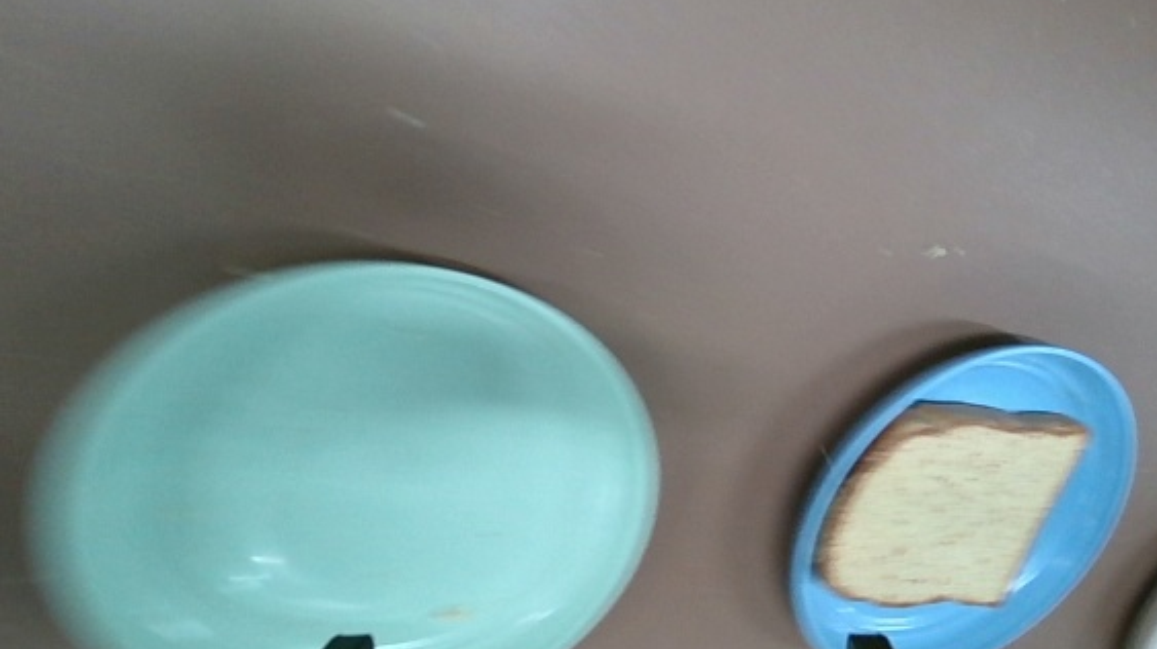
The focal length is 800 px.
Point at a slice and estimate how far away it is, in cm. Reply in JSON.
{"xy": [950, 506], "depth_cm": 38.0}
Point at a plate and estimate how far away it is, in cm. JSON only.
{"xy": [1079, 403], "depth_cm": 40.2}
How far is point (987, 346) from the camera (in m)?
0.385
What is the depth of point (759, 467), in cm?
36.7
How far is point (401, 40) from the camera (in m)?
0.243
